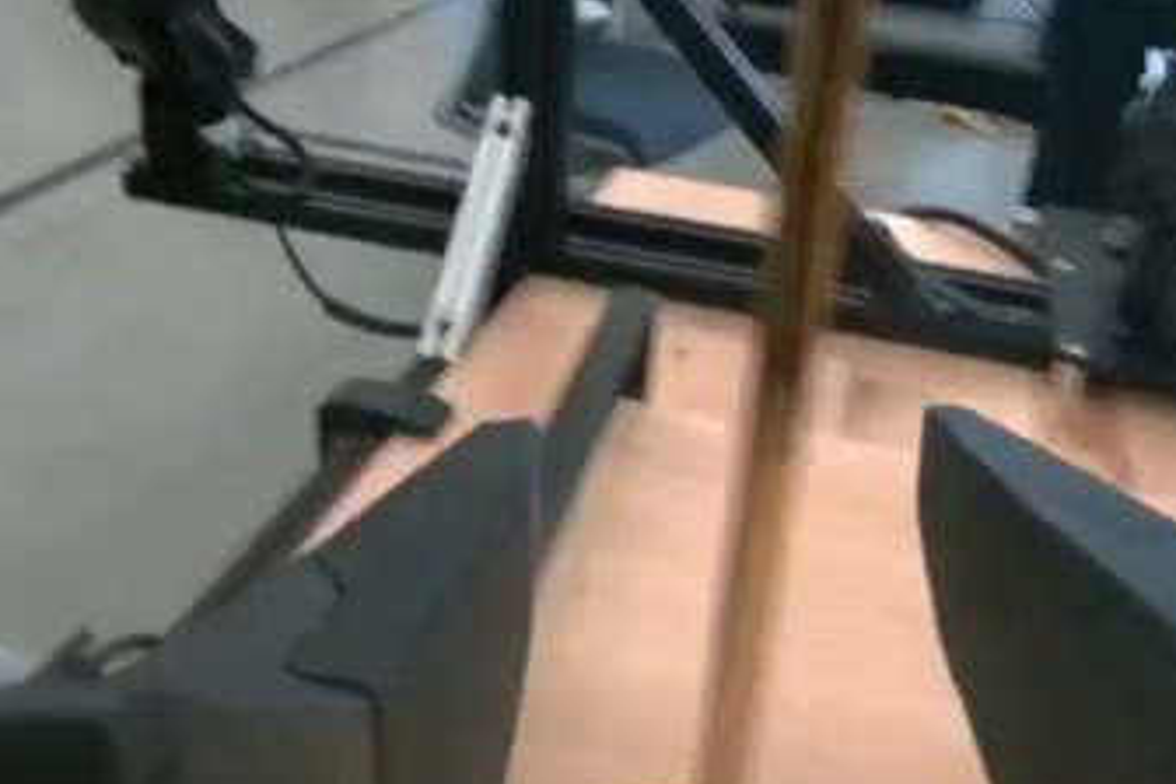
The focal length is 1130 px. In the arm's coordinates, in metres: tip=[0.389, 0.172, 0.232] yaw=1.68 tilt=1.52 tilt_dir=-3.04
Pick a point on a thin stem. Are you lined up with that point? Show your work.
Thin stem: pixel (799, 152)
Spot straight below the gripper: (739, 452)
Offset right in the image ≈ 0.003 m
Offset up in the image ≈ 0.008 m
Image right, in the arm's axes = (cos(yaw), sin(yaw)) = (cos(1.68), sin(1.68)) = (-0.109, 0.994)
Image up, in the arm's axes = (-sin(yaw), cos(yaw)) = (-0.994, -0.109)
Move = offset right * image right + offset up * image up = 0.003 * (-0.109, 0.994) + 0.008 * (-0.994, -0.109) = (-0.008, 0.002) m
Target = tip + move = (0.389, 0.172) + (-0.008, 0.002) = (0.381, 0.174) m
Distance to move = sqrt((-0.008)^2 + 0.002^2) = 0.008 m
Lined up (within 0.02 m)? 0.008 < 0.02, so yes
